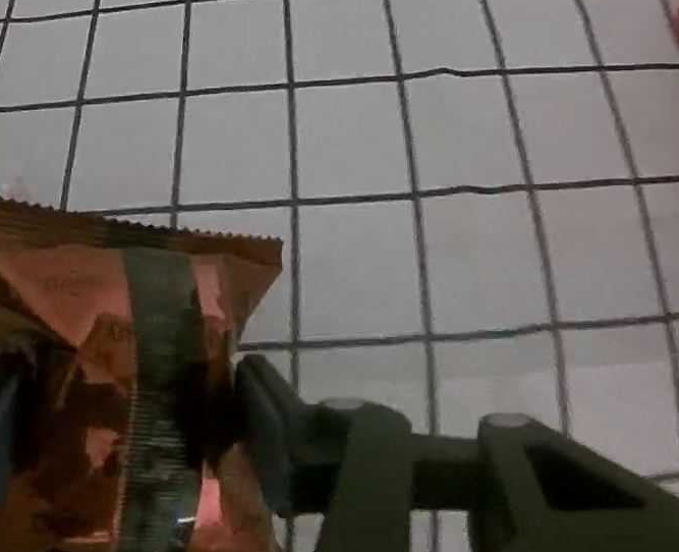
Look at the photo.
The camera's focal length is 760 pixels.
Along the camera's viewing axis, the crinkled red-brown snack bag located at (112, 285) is 113 millimetres out.
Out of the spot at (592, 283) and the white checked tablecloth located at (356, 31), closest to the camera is the spot at (592, 283).
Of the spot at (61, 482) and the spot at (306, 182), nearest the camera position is the spot at (61, 482).
